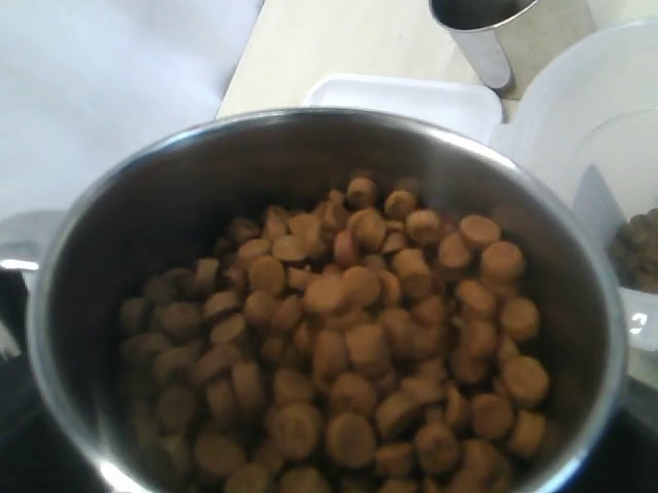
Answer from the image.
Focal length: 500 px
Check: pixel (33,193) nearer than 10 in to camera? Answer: Nope.
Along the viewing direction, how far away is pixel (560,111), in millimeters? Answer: 153 mm.
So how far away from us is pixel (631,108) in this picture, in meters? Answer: 0.163 m.
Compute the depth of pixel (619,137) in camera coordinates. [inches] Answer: 6.8 in.
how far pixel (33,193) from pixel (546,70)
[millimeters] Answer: 426 mm.
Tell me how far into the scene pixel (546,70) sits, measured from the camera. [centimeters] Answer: 14.6 cm.
